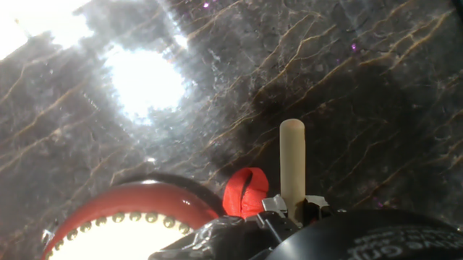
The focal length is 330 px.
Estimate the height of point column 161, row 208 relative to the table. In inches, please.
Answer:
3.7 inches
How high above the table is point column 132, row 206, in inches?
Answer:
3.8 inches
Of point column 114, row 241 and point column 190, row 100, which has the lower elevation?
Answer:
Point column 190, row 100
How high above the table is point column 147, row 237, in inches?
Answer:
4.3 inches
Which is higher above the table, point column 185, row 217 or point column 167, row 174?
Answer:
Point column 185, row 217
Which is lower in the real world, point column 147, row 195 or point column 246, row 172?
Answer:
Point column 246, row 172
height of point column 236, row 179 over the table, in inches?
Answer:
0.6 inches
